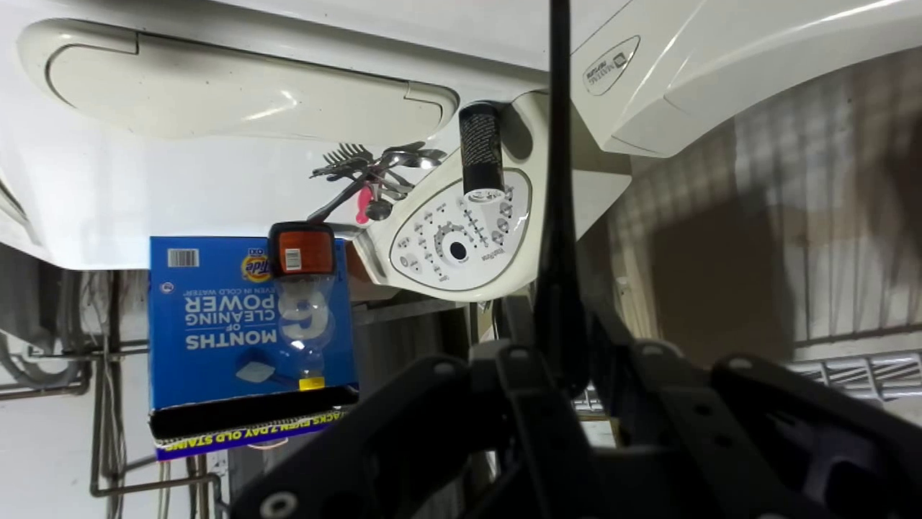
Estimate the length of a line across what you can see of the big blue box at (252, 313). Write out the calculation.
Physical size ≈ 29.2 cm
Opposite edges: (251, 238), (254, 442)
Size in the image = √((254 - 251)² + (442 - 238)²) = 204 px
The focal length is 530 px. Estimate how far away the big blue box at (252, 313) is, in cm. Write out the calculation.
Distance = focal length × physical size / size in the image = 530 × 29.2 / 204 = 75.9 cm
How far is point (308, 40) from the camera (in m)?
0.398
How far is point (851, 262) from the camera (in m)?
0.594
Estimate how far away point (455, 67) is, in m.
0.460
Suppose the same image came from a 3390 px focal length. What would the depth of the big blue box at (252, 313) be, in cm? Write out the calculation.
Distance = focal length × physical size / size in the image = 3390 × 29.2 / 204 = 485.2 cm
